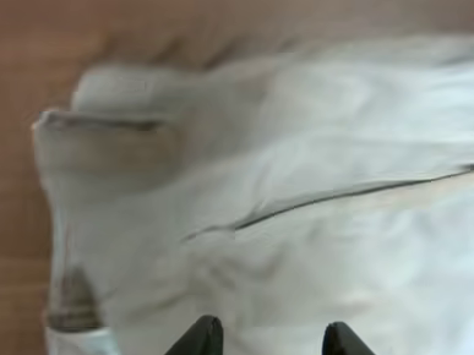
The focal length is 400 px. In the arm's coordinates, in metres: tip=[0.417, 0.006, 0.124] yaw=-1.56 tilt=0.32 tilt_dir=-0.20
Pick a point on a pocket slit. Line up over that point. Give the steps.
Pocket slit: pixel (359, 194)
Spot straight below the gripper: (257, 222)
Gap right in the image ≈ 0.058 m
Gap up in the image ≈ 0.016 m
Image right, in the arm's axes = (cos(yaw), sin(yaw)) = (cos(-1.56), sin(-1.56)) = (0.011, -1.000)
Image up, in the arm's axes = (-sin(yaw), cos(yaw)) = (1.000, 0.011)
Move = gap right · image right + gap up · image up = 0.058 · (0.011, -1.000) + 0.016 · (1.000, 0.011) = (0.017, -0.058) m
Goal = tip + move = (0.417, 0.006) + (0.017, -0.058) = (0.434, -0.052) m
Distance to move = √(0.017² + (-0.058)²) = 0.060 m
Lined up to begin with (within 0.02 m)? 0.060 ≥ 0.02, so no
